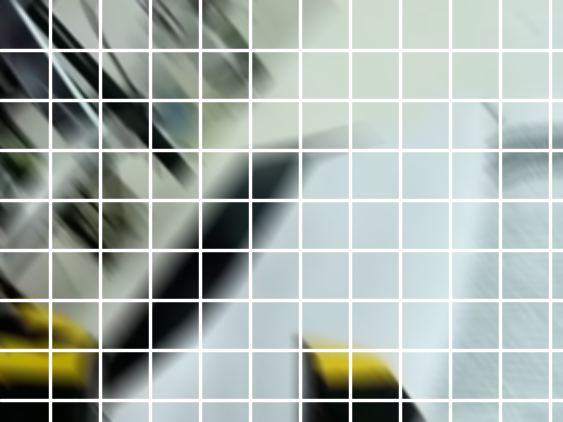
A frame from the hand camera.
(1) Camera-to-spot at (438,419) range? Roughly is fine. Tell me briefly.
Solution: I'd estimate 5 inches.
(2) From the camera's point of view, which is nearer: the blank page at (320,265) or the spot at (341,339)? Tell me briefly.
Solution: The spot at (341,339) sits closer.
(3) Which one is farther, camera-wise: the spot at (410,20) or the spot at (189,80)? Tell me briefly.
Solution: The spot at (189,80) sits farther back.
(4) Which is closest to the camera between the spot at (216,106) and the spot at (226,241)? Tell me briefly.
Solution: The spot at (226,241) is nearer the lens.
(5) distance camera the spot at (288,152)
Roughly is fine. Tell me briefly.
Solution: About 16 inches from the camera.
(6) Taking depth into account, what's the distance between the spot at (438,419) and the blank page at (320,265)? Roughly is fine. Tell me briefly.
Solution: Close to 5 inches.
